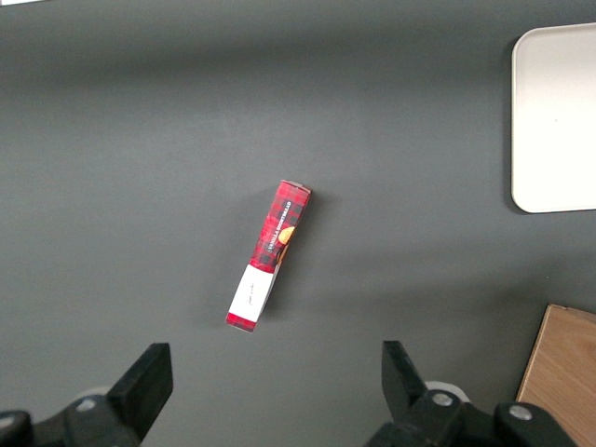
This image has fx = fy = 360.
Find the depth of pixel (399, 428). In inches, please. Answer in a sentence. Pixel (399, 428) sits 3.3 inches from the camera.
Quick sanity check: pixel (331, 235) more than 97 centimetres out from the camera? no
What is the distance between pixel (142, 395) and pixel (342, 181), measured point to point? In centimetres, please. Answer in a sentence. Going straight from pixel (142, 395) to pixel (342, 181) covers 46.1 centimetres.
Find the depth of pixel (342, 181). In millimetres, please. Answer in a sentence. The z-distance from the camera to pixel (342, 181) is 545 millimetres.
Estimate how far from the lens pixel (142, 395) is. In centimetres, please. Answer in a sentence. From the viewpoint of this photo, pixel (142, 395) is 11.6 centimetres away.
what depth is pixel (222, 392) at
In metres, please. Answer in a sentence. The camera sees pixel (222, 392) at a depth of 0.594 metres.
